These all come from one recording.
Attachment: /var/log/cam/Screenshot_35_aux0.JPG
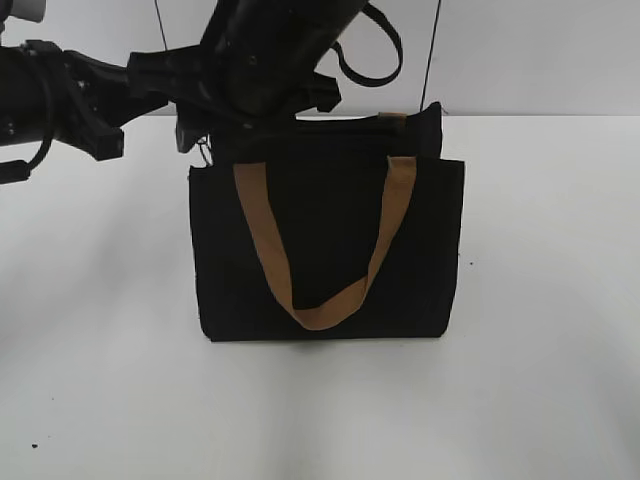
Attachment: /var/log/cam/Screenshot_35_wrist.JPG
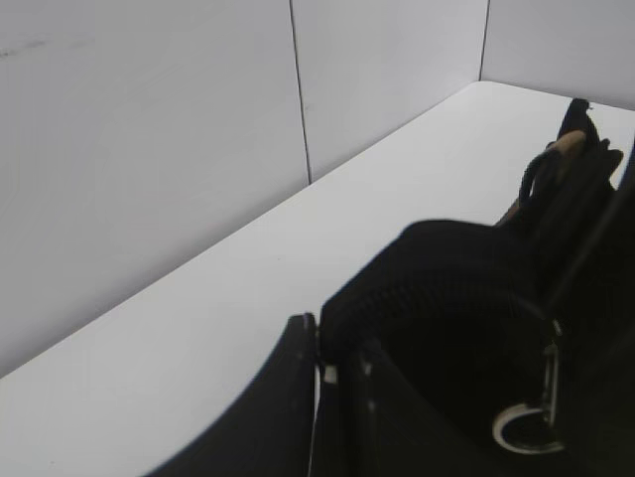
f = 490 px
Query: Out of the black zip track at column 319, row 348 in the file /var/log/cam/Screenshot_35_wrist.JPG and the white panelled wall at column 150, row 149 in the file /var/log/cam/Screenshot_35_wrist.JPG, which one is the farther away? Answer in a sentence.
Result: Between the black zip track at column 319, row 348 in the file /var/log/cam/Screenshot_35_wrist.JPG and the white panelled wall at column 150, row 149 in the file /var/log/cam/Screenshot_35_wrist.JPG, the greater distance from the camera belongs to the white panelled wall.
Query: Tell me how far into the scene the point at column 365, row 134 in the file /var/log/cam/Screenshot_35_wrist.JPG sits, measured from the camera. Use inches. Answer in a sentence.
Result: The scene depth at the point at column 365, row 134 in the file /var/log/cam/Screenshot_35_wrist.JPG is 26.2 in.
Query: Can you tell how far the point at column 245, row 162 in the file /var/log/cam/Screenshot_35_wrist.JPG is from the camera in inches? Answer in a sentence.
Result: The distance between the lens and the point at column 245, row 162 in the file /var/log/cam/Screenshot_35_wrist.JPG is 20.8 in.
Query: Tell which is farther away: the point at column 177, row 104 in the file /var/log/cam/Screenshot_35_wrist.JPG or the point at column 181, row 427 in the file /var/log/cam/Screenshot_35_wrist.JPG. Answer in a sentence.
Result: Between the point at column 181, row 427 in the file /var/log/cam/Screenshot_35_wrist.JPG and the point at column 177, row 104 in the file /var/log/cam/Screenshot_35_wrist.JPG, the one that lies farther from the camera is the point at column 177, row 104 in the file /var/log/cam/Screenshot_35_wrist.JPG.
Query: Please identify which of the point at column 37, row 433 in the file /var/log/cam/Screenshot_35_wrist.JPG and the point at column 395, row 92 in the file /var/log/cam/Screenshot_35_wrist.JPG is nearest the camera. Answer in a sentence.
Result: Comparing the point at column 37, row 433 in the file /var/log/cam/Screenshot_35_wrist.JPG and the point at column 395, row 92 in the file /var/log/cam/Screenshot_35_wrist.JPG, the smaller distance from the camera belongs to the point at column 37, row 433 in the file /var/log/cam/Screenshot_35_wrist.JPG.
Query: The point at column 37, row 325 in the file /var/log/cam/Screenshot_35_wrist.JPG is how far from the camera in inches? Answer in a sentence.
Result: Along the camera's viewing axis, the point at column 37, row 325 in the file /var/log/cam/Screenshot_35_wrist.JPG is 16.4 in out.
